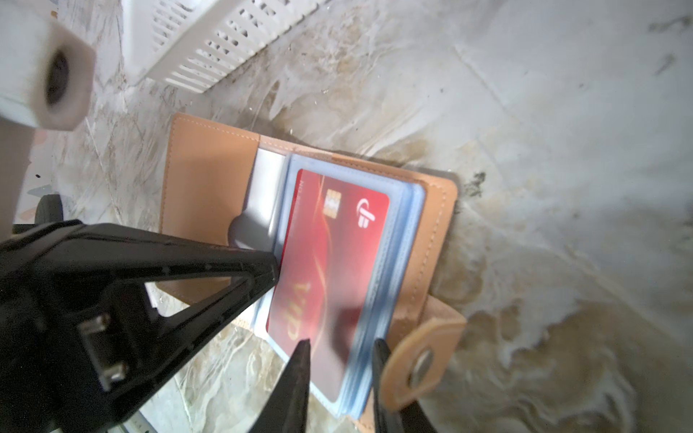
how far is the white slotted plastic basket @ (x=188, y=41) off the gripper centerline, left or right? Roughly is fine. Say it as you would aloud.
left: three inches
How far past the fingertips, in the pointing direction, is the white slotted plastic basket? Roughly is fine. Say it as you would aloud.
three inches
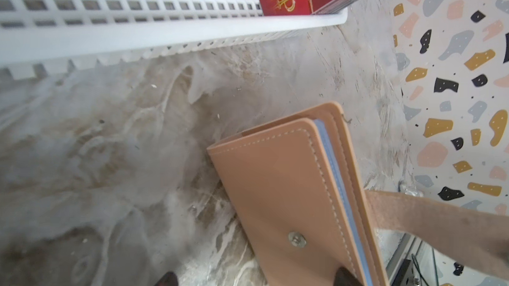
How far past the fingertips, in the pointing direction, is the white slotted basket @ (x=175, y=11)? Roughly is fine. Say it as you would aloud.
three inches
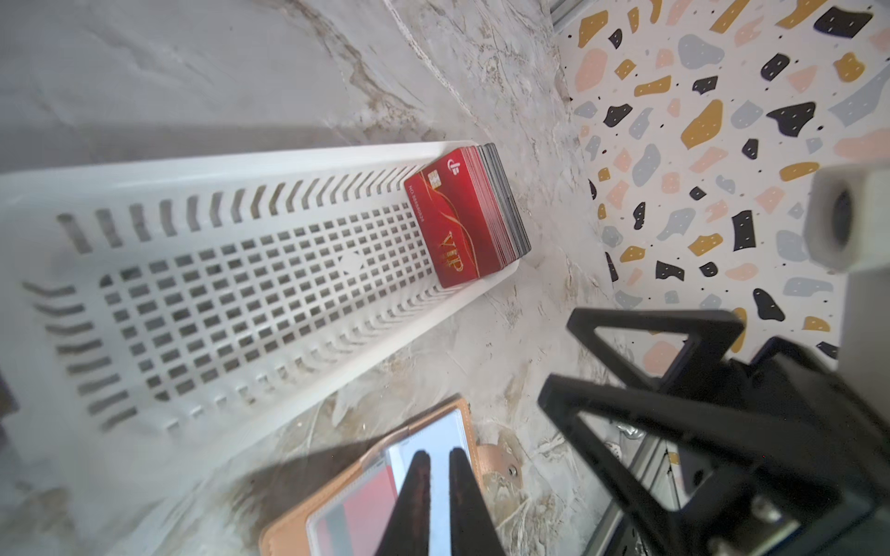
How far past the fingertips, in the pointing direction, is the white slotted plastic basket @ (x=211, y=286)? Roughly is fine. Say it as you would aloud.
three inches
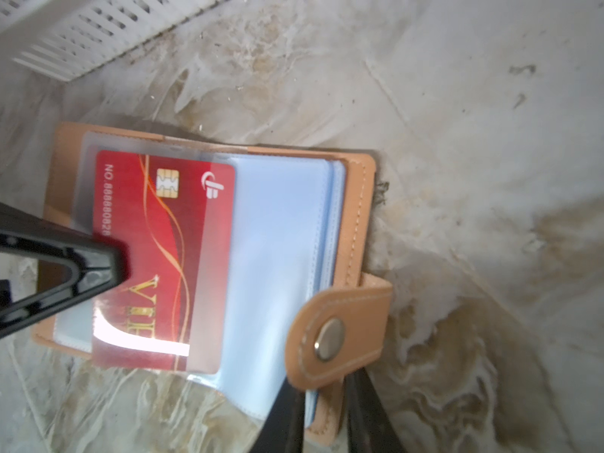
How far past the fingertips, in the pointing direction, is the white slotted basket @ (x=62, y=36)? Roughly is fine. Say it as you would aloud.
three inches
